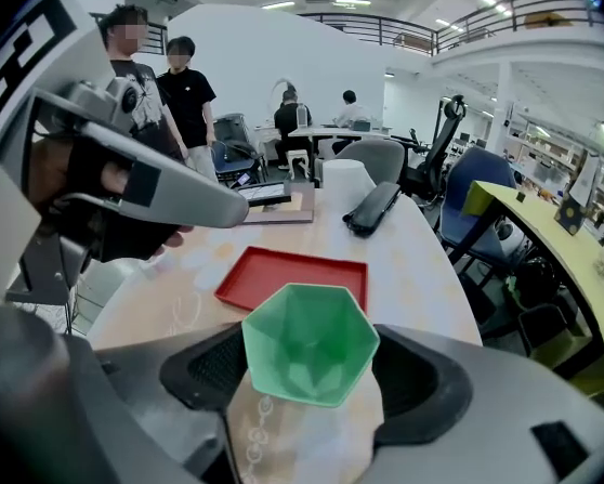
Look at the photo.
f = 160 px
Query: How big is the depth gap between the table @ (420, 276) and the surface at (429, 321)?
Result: 0.051 m.
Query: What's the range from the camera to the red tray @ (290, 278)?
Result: 0.230 m.
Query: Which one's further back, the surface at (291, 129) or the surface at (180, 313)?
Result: The surface at (291, 129).
